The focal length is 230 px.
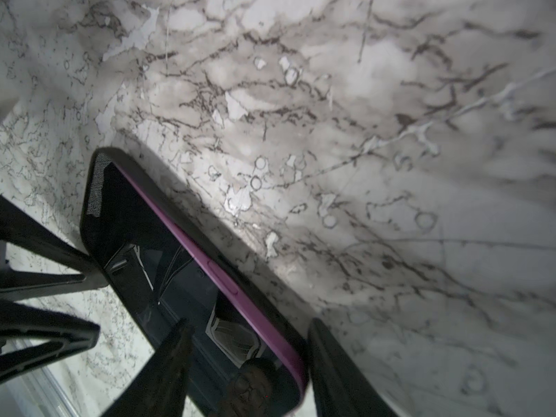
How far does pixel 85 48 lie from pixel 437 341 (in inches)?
8.44

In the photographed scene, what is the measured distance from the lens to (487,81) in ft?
0.226

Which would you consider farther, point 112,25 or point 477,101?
point 112,25

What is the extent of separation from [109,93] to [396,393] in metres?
0.189

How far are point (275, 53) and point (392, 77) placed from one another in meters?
0.041

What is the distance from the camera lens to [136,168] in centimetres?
11.8

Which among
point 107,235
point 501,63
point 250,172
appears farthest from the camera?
point 107,235

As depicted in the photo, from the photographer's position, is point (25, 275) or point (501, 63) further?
point (25, 275)

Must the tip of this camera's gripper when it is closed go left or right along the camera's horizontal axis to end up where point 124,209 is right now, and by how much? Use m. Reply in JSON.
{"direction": "left", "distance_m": 0.069}

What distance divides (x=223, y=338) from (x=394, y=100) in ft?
0.353

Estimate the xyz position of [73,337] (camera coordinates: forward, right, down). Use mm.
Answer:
(108, -104, 62)

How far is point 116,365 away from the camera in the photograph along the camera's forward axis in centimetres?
16.6

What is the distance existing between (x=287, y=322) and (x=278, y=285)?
15 millimetres

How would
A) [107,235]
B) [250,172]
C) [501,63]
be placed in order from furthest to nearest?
[107,235] → [250,172] → [501,63]

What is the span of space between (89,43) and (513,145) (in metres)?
0.195

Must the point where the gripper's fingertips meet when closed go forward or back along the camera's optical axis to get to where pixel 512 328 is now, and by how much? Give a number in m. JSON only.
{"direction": "back", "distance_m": 0.018}

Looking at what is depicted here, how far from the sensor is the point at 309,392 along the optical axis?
0.349 feet

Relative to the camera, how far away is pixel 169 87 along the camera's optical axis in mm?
106

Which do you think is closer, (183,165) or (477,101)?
(477,101)

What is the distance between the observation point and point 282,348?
0.091 metres

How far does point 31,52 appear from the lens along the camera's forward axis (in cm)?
14.4

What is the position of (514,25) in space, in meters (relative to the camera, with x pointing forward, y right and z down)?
(0.065, 0.059, -0.043)

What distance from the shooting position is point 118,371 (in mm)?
166

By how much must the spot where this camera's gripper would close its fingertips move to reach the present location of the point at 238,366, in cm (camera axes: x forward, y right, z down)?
(0.6, -0.5, 1.6)

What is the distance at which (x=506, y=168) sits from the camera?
0.233 ft

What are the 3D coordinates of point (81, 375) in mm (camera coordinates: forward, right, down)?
(193, -177, 141)

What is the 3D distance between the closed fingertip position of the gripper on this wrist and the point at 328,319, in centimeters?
3.3
